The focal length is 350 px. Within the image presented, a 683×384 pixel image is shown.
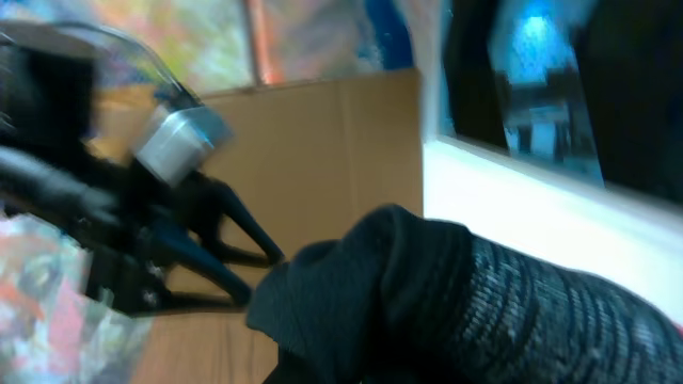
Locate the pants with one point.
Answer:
(428, 299)

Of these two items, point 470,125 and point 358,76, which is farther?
point 358,76

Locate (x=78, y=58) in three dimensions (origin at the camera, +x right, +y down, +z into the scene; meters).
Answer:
(-0.152, -0.078, 0.201)

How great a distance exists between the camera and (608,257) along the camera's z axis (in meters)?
0.488

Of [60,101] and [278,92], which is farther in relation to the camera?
[278,92]

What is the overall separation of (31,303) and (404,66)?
117.9cm

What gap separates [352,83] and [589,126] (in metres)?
0.551

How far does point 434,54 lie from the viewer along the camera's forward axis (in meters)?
0.926

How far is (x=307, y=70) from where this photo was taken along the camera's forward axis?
2.938ft

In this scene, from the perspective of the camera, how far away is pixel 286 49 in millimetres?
872

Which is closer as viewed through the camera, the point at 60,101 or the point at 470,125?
the point at 60,101

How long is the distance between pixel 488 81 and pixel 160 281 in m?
0.759

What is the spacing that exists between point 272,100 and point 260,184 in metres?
0.224

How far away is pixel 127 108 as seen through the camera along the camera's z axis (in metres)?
0.819

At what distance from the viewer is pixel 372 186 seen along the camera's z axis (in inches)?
40.32

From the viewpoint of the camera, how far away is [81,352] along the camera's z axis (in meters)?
0.973

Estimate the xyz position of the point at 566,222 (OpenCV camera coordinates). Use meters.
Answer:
(0.367, 0.051, 0.553)

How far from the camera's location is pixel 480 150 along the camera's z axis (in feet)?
2.591
